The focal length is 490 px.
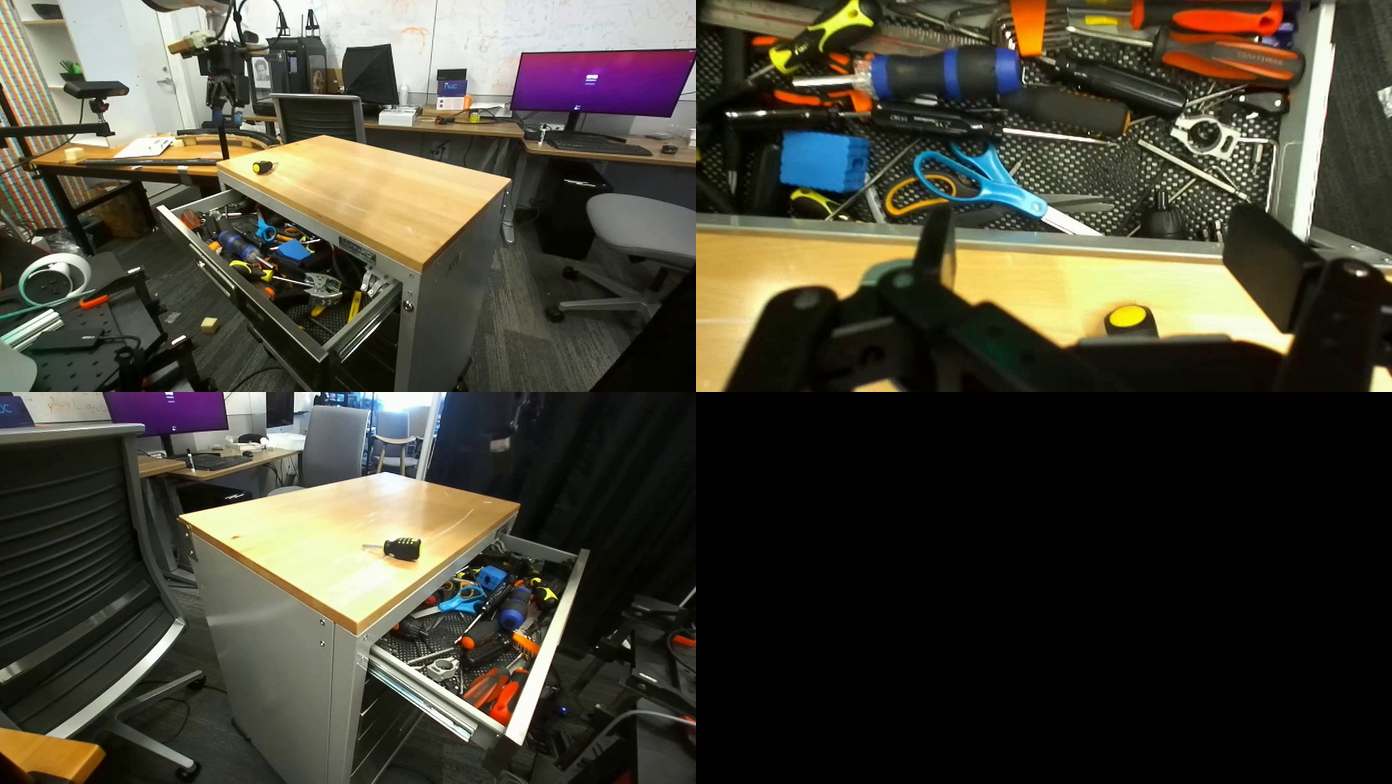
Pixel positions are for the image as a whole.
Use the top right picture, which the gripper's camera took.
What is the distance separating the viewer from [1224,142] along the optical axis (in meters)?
0.412

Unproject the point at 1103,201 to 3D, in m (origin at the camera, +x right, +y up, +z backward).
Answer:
(0.051, -0.005, -0.426)

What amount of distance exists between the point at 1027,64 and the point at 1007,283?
7.59 inches

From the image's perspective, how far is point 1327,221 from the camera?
1177 millimetres

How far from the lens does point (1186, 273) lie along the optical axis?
31.0cm

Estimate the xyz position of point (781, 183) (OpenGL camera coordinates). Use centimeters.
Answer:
(-22.5, 1.0, -41.3)

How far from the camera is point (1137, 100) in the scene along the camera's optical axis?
38.7cm

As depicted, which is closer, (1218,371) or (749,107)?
(1218,371)

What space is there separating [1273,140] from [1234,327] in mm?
171

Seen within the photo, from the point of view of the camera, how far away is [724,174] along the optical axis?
16.66 inches

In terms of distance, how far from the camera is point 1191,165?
408 millimetres

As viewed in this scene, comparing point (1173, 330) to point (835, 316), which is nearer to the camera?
point (835, 316)

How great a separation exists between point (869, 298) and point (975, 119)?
11.49 inches

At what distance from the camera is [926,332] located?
96mm

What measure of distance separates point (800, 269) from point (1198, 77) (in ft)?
1.091

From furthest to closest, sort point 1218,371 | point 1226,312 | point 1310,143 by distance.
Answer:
point 1310,143 → point 1226,312 → point 1218,371

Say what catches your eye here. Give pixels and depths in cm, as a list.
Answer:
- blue scissors [1012,194]: 40.8 cm
- chunky blue-and-black driver [944,73]: 37.0 cm

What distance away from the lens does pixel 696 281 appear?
0.326 meters
